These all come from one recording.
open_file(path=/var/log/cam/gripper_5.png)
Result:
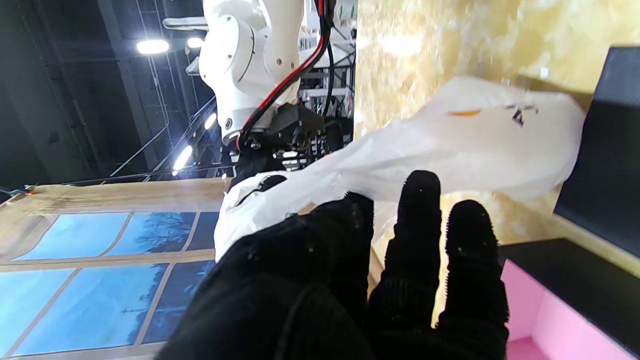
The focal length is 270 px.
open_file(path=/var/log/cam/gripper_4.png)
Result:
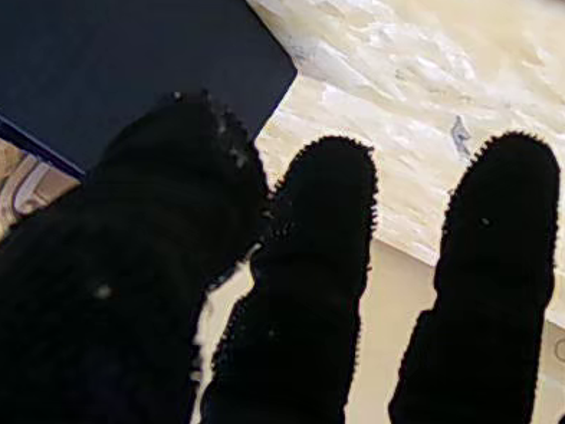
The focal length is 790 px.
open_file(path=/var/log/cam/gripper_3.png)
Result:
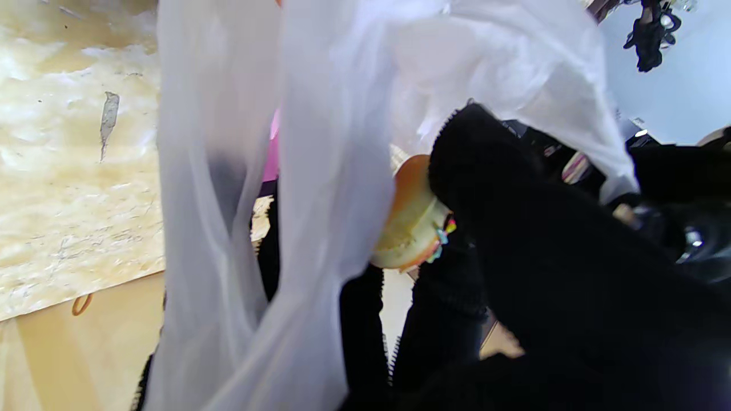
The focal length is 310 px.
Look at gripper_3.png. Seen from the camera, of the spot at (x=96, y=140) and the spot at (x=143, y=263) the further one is the spot at (x=143, y=263).
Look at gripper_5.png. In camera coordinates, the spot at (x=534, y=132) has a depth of 19.9 cm.
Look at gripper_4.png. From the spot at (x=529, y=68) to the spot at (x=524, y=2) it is 2.8 cm.
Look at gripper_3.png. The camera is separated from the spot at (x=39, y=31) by 15.7 cm.
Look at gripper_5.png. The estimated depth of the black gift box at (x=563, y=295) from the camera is 17.8 cm.
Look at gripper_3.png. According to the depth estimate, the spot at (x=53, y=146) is 20.8 cm from the camera.
